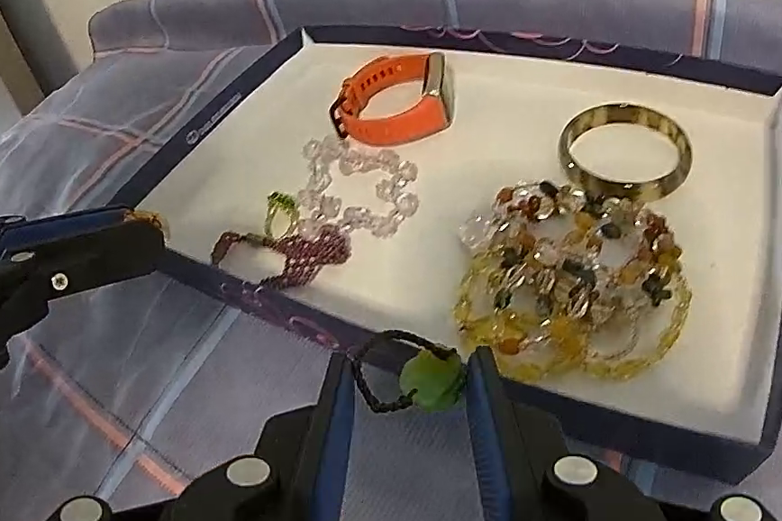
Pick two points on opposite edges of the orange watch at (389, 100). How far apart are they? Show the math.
Actual size ≈ 6.4 cm
Endpoints: (332, 105), (452, 96)
Size in the image = √((452 − 332)² + (105 − 96)²) = 120 px
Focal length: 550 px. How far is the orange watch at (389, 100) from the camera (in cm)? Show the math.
Depth = focal length × actual size / size in the image = 550 × 6.4 / 120 = 29.3 cm
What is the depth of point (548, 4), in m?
0.31
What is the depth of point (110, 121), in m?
0.38
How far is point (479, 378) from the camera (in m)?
0.11
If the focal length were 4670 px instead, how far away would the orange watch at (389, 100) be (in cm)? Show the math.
Depth = focal length × actual size / size in the image = 4670 × 6.4 / 120 = 249.1 cm
